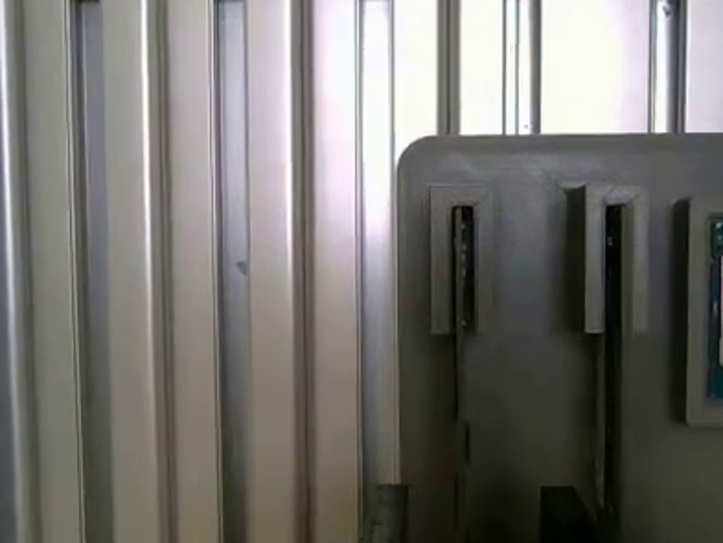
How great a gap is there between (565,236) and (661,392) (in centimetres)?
4.9

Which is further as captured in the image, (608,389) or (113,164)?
(113,164)

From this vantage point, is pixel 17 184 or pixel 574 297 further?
pixel 17 184

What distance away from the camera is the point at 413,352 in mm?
195

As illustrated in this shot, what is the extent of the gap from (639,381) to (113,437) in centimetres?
14.8

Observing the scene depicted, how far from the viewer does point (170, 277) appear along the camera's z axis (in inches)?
8.27

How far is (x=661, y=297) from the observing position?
184 millimetres

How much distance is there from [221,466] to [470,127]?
118mm

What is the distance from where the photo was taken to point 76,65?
0.212m

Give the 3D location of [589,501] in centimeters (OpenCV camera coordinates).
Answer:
(6.1, 6.2, 18.9)

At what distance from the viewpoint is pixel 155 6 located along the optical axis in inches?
8.17

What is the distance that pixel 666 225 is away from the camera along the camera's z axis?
0.184 m

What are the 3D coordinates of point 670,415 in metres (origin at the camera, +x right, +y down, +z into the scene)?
(0.082, 0.038, 0.186)

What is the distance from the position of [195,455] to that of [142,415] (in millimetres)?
19

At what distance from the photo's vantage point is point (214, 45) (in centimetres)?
20.7

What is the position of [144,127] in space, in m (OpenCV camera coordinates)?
(-0.060, -0.040, 0.209)

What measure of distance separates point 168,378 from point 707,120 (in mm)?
167

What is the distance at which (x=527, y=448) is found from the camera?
0.625 ft

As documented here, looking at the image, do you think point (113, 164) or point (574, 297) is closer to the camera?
point (574, 297)

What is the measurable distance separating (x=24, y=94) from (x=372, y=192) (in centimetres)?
10.2

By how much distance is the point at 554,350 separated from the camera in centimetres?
18.9
